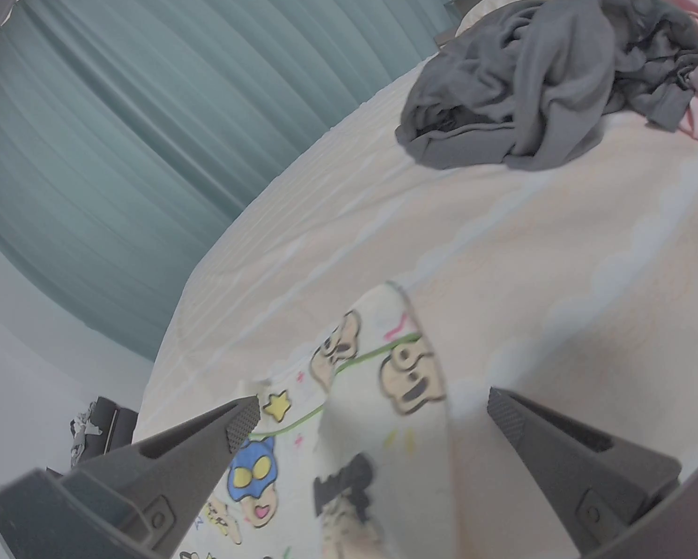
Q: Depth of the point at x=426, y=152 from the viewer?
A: The point at x=426, y=152 sits about 0.189 meters away.
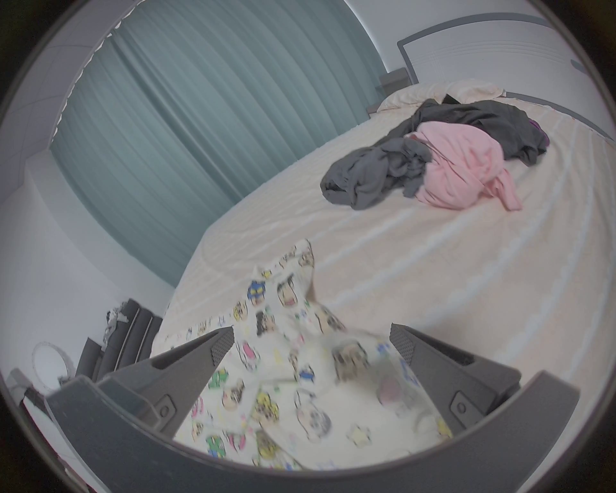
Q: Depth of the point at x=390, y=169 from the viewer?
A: The point at x=390, y=169 sits about 0.264 meters away.
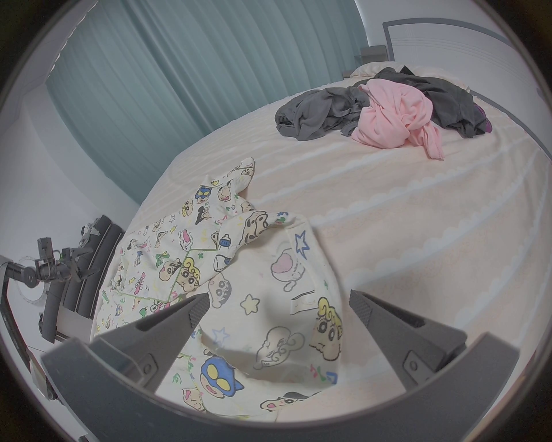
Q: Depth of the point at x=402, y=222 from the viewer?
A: The point at x=402, y=222 sits about 0.131 meters away.
